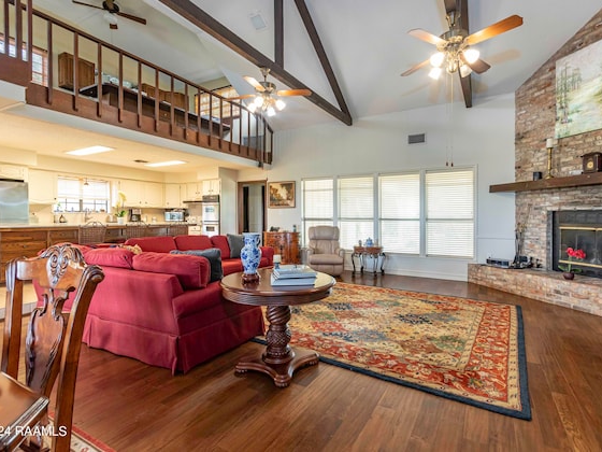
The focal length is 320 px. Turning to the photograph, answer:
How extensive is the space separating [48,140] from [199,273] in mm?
4485

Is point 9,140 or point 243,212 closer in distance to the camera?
point 9,140

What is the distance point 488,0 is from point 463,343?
4376 mm

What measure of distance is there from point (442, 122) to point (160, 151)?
5.28 meters

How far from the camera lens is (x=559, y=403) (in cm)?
194

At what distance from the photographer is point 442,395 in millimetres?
2062

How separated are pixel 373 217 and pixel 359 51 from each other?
126 inches

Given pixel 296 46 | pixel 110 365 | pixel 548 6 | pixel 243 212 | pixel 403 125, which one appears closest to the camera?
pixel 110 365

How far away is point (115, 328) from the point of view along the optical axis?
278 centimetres

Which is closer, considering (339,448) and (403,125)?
(339,448)

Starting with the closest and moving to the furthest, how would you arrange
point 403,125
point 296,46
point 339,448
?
point 339,448 → point 296,46 → point 403,125

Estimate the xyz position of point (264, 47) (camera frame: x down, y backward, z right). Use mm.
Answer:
(-2797, -5025, -555)

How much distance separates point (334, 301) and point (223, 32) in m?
3.82

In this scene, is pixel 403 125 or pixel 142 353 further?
pixel 403 125

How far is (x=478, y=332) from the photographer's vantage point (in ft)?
10.3

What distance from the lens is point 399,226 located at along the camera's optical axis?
648 cm

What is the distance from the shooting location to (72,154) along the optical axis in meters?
6.37

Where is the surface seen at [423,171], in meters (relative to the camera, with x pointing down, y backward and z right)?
(-1.07, -6.17, 2.42)

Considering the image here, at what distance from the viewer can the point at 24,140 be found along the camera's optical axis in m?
5.35

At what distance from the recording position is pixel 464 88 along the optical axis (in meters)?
5.15

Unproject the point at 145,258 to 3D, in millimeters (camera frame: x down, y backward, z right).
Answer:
(271, -2695, -1279)

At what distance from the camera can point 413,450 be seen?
1603 mm

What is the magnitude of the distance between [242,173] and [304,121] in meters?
2.34
